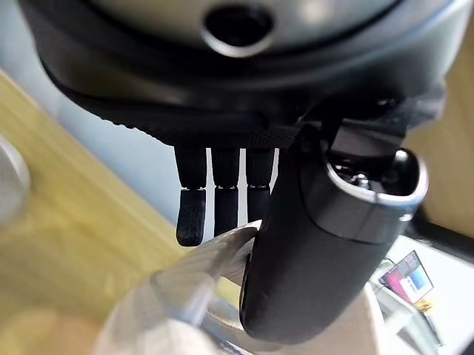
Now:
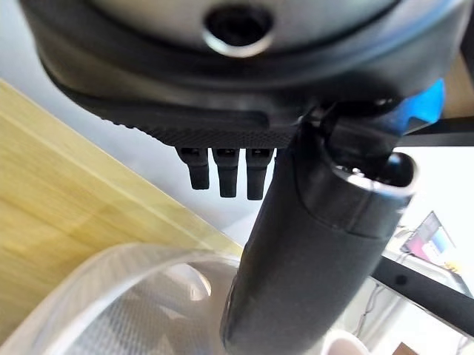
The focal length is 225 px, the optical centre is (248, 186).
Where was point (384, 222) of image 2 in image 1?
on the gripper
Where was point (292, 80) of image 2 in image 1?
on the gripper
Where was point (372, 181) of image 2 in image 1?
on the gripper
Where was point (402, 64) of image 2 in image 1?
on the gripper
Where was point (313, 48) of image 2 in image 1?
on the gripper
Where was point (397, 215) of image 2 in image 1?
on the gripper
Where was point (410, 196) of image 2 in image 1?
on the gripper
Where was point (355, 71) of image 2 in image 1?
on the gripper
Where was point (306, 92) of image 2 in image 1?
on the gripper
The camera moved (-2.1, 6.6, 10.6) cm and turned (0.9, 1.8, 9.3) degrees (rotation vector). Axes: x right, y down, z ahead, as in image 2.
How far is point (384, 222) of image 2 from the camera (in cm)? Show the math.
Same point in image 1: it moves with the camera, so can't triangulate
Depth by eye: about 5.5 cm
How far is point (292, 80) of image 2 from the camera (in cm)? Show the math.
Same point in image 1: it moves with the camera, so can't triangulate
Depth by eye: about 4.8 cm
